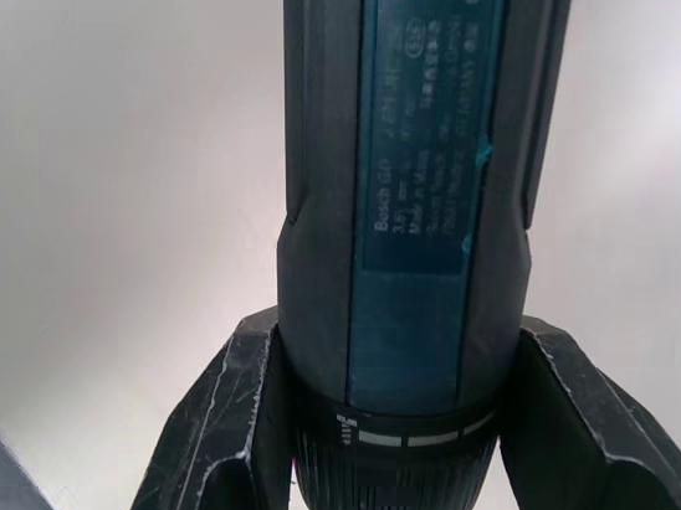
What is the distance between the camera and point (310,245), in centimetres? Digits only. 6.4
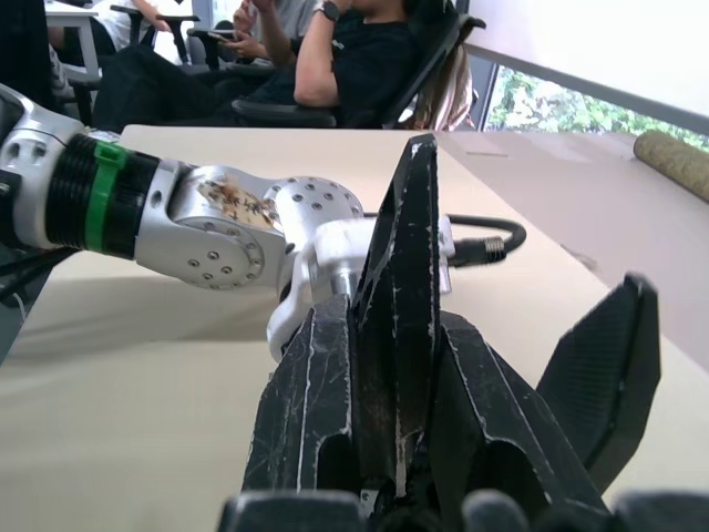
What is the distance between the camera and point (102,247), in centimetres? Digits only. 21.9
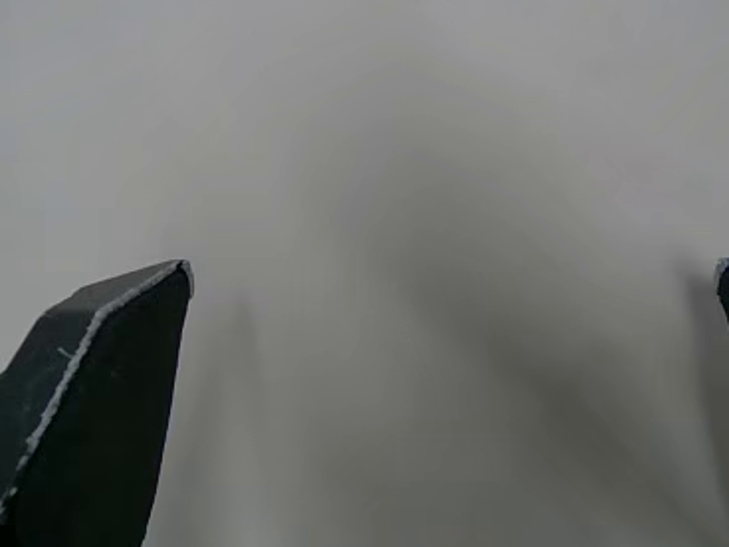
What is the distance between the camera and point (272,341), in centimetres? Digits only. 12.9
